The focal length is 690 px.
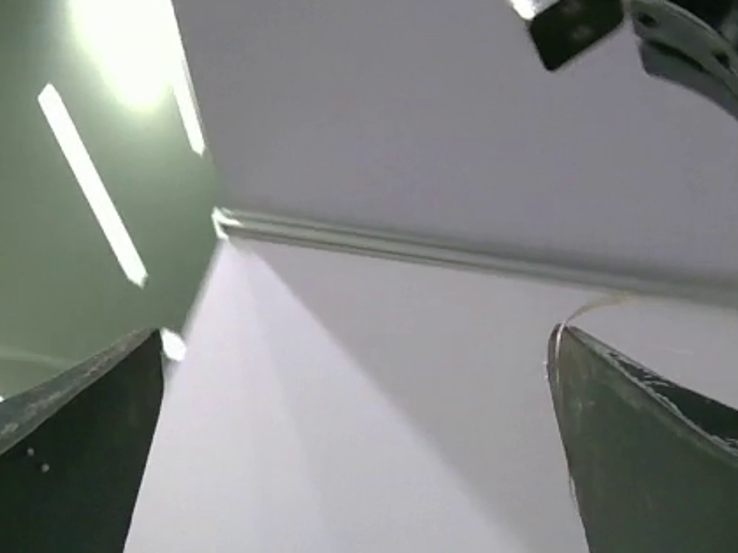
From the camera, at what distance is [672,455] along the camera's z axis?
0.294 feet

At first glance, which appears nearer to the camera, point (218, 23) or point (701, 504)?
point (701, 504)

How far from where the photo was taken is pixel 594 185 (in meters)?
0.899

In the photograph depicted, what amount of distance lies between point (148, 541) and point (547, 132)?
2.281ft

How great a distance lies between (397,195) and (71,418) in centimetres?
90.8

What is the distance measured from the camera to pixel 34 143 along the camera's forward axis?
3.975 feet

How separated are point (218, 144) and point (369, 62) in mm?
289

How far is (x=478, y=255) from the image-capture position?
1049mm

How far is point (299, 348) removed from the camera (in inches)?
38.57

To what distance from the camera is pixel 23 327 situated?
1.014m

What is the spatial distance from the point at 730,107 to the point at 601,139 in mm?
608

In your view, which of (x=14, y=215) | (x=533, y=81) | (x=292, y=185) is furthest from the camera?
(x=14, y=215)

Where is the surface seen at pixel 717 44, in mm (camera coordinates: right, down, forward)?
(119, -79, 230)

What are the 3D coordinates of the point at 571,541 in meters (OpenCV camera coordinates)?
(0.245, 0.320, 0.837)

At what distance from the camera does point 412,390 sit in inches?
37.21

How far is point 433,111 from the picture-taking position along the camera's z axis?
2.792 feet

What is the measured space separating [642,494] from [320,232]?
99.0 cm

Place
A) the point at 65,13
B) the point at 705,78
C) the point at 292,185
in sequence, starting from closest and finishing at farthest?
the point at 705,78
the point at 292,185
the point at 65,13

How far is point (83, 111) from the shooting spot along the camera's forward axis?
4.137ft

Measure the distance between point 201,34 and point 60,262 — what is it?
18.49 inches

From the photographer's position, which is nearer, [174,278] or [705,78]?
[705,78]

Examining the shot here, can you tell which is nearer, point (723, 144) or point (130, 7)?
point (723, 144)

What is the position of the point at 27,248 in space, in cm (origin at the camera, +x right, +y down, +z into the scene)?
(-55.0, -4.6, 109.1)
